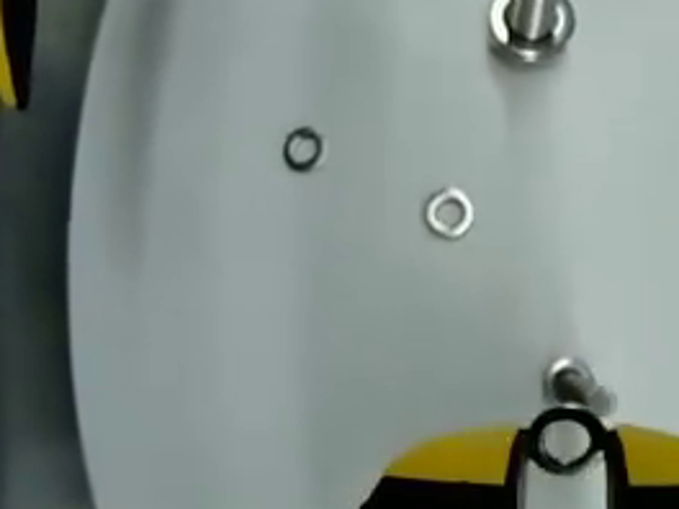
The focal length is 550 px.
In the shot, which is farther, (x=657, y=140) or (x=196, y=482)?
(x=196, y=482)

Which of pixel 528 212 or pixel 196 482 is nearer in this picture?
pixel 528 212

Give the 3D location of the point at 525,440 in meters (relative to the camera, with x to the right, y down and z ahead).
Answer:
(0.034, 0.037, 0.098)

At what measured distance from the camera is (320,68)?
0.234 meters

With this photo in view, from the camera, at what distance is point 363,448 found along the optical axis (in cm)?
20.7

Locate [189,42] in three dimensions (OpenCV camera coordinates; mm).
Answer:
(-82, -100, 255)

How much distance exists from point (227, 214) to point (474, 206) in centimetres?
10.5

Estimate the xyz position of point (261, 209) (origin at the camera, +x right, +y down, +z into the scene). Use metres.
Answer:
(-0.034, -0.018, 0.231)

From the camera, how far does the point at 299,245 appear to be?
8.83 inches

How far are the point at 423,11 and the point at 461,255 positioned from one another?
11.1cm

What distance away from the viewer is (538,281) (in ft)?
0.650

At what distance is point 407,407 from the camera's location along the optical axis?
20.5 cm

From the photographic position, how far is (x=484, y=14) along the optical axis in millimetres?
219

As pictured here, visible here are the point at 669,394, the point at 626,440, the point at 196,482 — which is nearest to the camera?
the point at 626,440

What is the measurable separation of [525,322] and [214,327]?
0.421ft

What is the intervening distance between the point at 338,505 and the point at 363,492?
0.042 ft

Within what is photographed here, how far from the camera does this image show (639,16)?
201 millimetres

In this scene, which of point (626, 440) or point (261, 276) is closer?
point (626, 440)

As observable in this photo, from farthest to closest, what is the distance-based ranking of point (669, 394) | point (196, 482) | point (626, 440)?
point (196, 482) → point (669, 394) → point (626, 440)

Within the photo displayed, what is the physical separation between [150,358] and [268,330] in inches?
2.45

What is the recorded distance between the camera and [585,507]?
7.18 inches

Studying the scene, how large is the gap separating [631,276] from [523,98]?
0.086 m

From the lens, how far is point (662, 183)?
0.623 feet
